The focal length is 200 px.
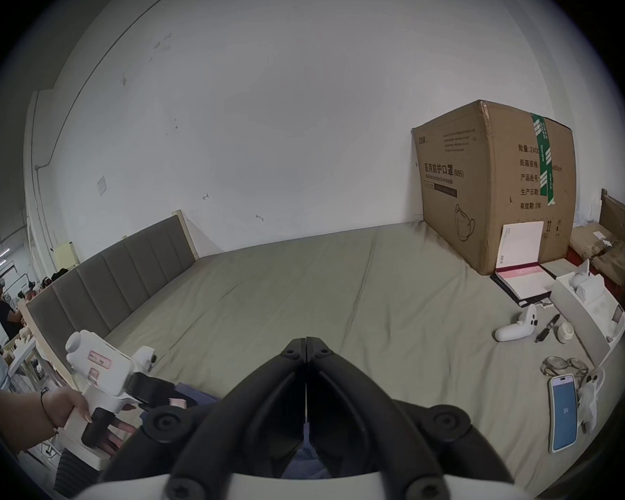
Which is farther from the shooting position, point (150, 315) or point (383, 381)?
point (150, 315)

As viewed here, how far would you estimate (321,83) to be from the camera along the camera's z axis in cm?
81.4

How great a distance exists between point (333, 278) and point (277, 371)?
58.6 cm

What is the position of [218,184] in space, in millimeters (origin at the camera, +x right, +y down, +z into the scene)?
(-573, -413, 1107)

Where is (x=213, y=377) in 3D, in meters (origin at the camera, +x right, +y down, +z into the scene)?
(-0.219, 0.283, 0.352)

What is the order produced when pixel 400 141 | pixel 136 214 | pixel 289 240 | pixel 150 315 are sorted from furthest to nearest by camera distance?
pixel 136 214, pixel 289 240, pixel 400 141, pixel 150 315

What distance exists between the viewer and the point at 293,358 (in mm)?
84

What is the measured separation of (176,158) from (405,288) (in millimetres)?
1490

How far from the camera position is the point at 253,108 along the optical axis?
90.6 cm

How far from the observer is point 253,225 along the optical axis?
1.189 m

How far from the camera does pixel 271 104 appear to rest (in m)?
0.889

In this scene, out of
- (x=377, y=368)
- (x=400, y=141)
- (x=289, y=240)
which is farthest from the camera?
(x=289, y=240)

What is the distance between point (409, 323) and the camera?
15.69 inches

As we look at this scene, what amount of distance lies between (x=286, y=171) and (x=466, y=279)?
37.93 inches

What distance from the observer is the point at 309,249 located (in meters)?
0.951

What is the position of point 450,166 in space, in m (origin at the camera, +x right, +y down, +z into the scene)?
(0.503, -0.308, 0.580)

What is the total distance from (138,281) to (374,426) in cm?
122.9

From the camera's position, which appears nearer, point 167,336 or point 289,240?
point 167,336

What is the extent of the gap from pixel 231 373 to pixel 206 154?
1.200 m

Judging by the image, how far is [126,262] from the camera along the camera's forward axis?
74.8cm

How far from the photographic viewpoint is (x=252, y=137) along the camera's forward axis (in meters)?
0.975

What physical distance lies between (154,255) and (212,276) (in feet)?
1.463

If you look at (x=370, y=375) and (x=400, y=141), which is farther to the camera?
(x=400, y=141)
